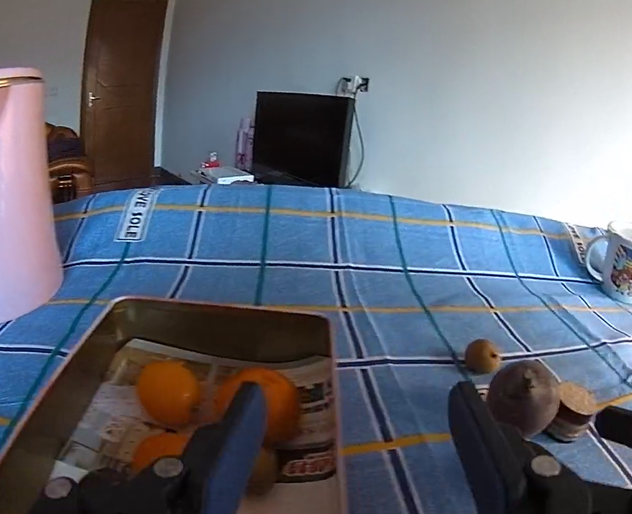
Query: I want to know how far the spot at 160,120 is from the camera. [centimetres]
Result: Its depth is about 401.5 centimetres.
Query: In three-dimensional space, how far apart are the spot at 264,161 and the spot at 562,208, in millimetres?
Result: Somewhere around 1548 millimetres.
